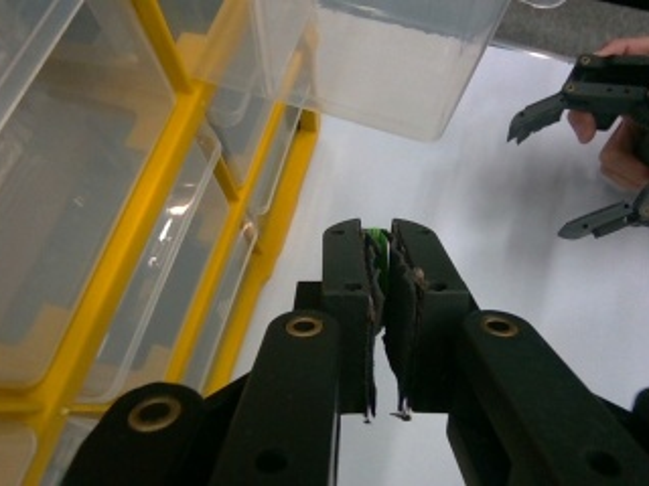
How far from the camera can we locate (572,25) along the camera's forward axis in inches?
50.46

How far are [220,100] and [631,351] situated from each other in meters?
0.368

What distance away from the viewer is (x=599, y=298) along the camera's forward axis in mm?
365

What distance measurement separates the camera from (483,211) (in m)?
0.392

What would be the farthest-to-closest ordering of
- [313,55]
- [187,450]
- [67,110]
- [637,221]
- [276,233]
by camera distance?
[276,233] → [637,221] → [313,55] → [67,110] → [187,450]

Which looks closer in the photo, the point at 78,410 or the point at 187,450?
the point at 187,450

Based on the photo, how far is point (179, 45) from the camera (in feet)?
0.504

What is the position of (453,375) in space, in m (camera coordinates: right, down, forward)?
(0.024, 0.024, 0.080)

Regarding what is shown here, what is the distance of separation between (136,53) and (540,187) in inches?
14.41

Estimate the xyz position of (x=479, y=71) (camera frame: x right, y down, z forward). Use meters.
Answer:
(0.158, -0.174, 0.443)

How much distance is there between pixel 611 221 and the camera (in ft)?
0.875

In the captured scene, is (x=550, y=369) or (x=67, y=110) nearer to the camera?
(x=550, y=369)

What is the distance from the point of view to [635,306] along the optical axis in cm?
36.3

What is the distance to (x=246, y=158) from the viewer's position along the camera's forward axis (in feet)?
0.843

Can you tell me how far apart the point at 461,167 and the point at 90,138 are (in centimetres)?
34.1

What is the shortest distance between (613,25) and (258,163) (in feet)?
4.848

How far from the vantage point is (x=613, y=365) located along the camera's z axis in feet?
1.136
